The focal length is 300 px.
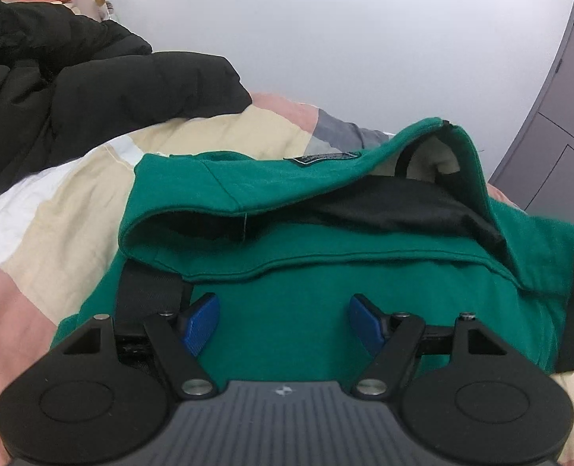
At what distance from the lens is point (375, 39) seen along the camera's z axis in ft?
3.687

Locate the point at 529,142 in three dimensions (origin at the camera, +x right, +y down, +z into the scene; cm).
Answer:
(136.7, -51.0, 118.5)

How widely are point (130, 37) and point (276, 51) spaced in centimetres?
88.7

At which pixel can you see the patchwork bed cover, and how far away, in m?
[68,204], 0.233 m

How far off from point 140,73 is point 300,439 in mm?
440

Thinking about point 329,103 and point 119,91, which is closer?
point 119,91

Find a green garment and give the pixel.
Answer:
[365, 267]

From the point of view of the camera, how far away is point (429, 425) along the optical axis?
45mm

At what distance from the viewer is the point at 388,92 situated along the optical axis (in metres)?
1.292

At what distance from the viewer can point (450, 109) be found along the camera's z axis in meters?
1.295

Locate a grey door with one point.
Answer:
[563,121]

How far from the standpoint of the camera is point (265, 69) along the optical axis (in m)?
1.268

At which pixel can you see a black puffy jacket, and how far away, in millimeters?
(68, 93), 273 millimeters

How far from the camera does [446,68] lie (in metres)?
1.154

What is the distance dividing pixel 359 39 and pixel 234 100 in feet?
3.394

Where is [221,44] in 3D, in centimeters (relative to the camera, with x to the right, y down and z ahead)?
(-31.1, -90.6, 118.5)

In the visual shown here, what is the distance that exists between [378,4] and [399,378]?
1.491 meters

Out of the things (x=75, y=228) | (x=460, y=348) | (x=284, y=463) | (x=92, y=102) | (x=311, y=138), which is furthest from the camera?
(x=311, y=138)

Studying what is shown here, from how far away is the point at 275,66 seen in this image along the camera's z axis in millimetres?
1257

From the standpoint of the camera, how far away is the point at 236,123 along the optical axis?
45.5 cm
